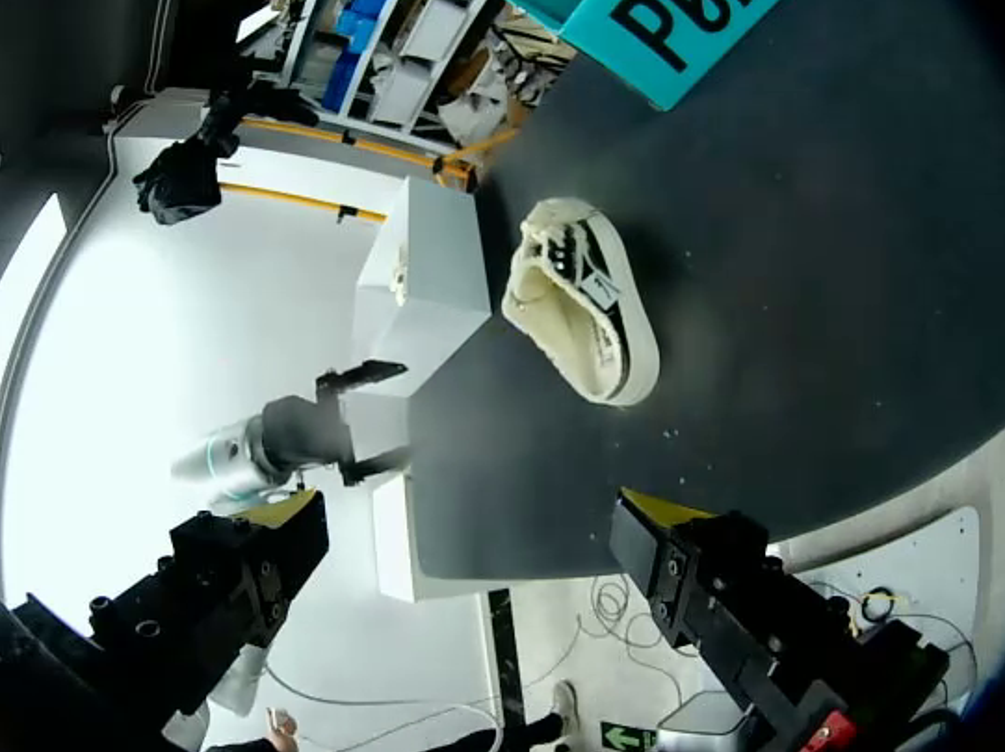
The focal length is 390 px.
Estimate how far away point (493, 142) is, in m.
1.98
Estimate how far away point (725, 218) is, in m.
0.27
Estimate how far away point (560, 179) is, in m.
0.49
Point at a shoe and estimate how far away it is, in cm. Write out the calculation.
Location: (600, 361)
Endpoints: (517, 327), (633, 287)
Size in pixels = sqrt((633 - 517)**2 + (327 - 287)**2) = 123 px
Physical size ~ 11.8 cm
Distance from the camera = focal length * physical size / size in pixels = 390 * 11.8 / 123 = 37.4 cm
